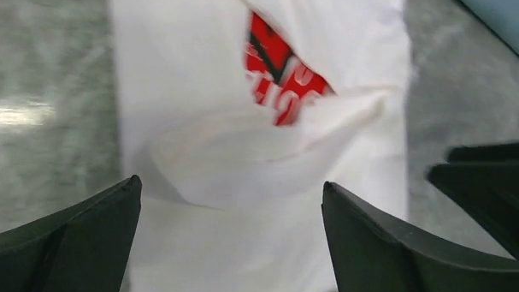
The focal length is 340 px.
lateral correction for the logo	right
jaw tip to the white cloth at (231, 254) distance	14 centimetres
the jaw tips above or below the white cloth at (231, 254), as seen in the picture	above
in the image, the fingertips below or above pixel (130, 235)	above
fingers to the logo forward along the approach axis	14 centimetres
